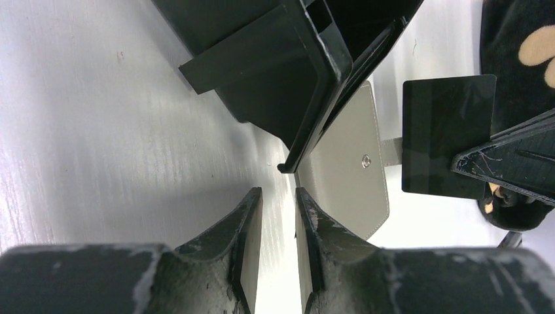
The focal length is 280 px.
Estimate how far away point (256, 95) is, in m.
0.11
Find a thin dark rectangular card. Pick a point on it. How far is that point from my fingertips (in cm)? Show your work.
Where the fingertips would meet: at (278, 193), depth ≈ 14.9 cm
Thin dark rectangular card: at (447, 104), depth ≈ 18.7 cm
Forward = object depth - fingertip depth = 18.7 - 14.9 = 3.8 cm
Right of the fingertips ≈ 11.2 cm
Down from the fingertips ≈ -5.4 cm
Straight-line distance = sqrt(forward^2 + right^2 + down^2) = sqrt(3.8^2 + 11.2^2 + (-5.4)^2) = 13.0 cm
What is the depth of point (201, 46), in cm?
11.1
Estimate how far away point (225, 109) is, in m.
0.14
